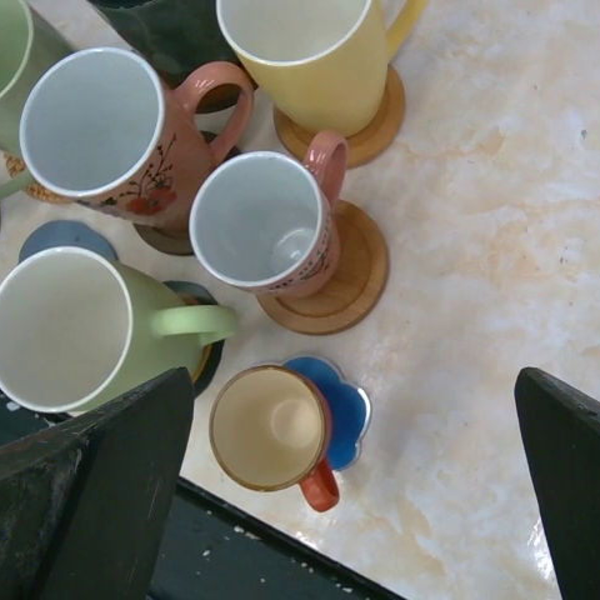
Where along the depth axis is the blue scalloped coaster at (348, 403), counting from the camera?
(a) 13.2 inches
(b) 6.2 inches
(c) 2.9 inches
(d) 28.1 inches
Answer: a
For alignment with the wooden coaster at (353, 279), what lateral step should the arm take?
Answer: Left: 0.2 inches.
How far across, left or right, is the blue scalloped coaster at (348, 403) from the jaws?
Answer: Left: 0.3 inches.
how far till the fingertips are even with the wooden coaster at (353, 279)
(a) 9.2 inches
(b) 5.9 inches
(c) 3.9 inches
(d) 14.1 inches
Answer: b
